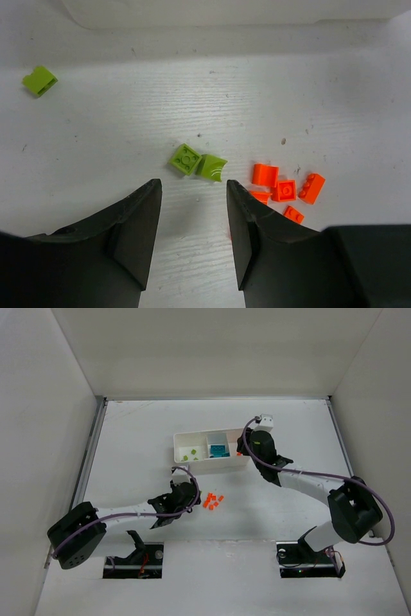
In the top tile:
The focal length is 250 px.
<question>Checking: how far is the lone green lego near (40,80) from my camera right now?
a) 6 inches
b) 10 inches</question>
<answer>a</answer>
